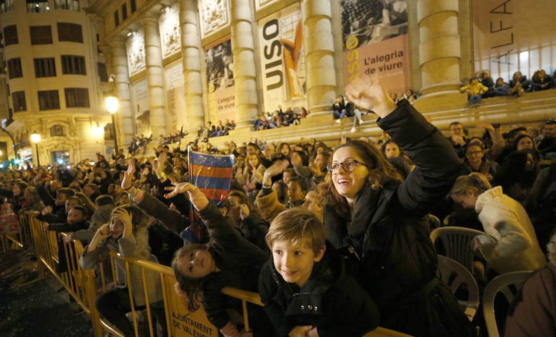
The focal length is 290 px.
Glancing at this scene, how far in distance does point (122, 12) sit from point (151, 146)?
13.1 m

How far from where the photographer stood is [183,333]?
7.91ft

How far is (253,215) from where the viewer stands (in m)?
3.11

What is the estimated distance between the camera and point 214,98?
2008 cm

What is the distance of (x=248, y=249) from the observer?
7.52 feet

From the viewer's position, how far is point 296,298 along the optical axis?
1.41 m

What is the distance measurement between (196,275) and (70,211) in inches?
123

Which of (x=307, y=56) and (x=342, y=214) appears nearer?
(x=342, y=214)

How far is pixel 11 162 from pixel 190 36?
3789 cm

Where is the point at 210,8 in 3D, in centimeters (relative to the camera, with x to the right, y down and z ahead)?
(-439, -1044, 1897)

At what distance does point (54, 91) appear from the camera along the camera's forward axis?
1314 inches

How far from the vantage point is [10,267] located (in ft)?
19.7

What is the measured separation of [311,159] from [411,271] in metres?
4.11

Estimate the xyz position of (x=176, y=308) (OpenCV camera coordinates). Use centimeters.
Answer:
(-86, 118, 244)

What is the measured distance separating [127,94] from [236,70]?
17.0 metres

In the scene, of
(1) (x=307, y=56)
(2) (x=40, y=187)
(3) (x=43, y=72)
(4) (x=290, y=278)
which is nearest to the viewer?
(4) (x=290, y=278)

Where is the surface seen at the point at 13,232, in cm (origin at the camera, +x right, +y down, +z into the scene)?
(-594, 145, 654)

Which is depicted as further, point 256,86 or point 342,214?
point 256,86

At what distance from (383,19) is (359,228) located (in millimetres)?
13012

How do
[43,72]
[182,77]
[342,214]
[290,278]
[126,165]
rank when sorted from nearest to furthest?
[290,278] < [342,214] < [126,165] < [182,77] < [43,72]

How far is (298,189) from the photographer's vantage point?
3.79 m

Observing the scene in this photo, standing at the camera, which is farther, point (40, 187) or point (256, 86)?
point (256, 86)

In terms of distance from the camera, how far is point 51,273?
17.7ft
